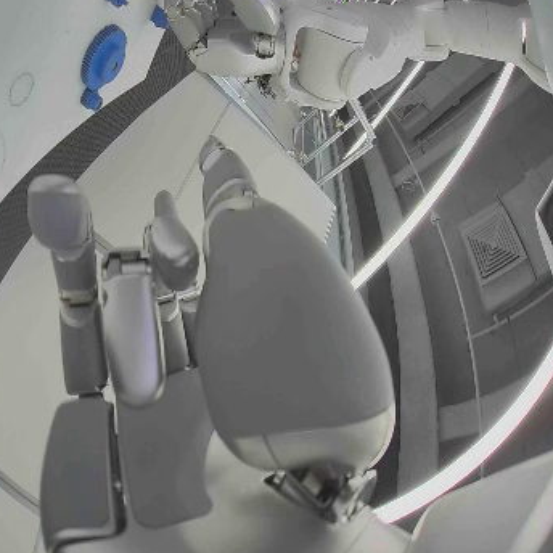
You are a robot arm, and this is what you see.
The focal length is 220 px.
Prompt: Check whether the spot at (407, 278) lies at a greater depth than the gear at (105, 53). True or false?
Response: True.

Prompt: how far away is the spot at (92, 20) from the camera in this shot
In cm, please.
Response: The camera is 8.2 cm from the spot at (92, 20).

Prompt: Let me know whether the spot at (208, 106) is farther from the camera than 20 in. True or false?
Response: True.

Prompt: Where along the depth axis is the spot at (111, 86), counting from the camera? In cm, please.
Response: The camera is 18.4 cm from the spot at (111, 86).

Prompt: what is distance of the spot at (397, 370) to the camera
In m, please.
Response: 2.330 m.

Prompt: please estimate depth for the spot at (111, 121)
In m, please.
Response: Its depth is about 0.257 m.

